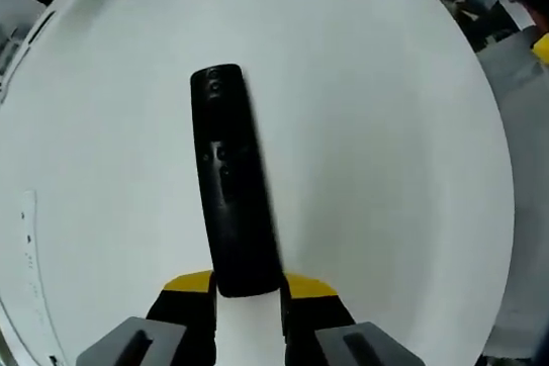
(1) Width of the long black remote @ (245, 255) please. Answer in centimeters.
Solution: 3.5
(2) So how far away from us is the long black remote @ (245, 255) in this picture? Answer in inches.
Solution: 4.2
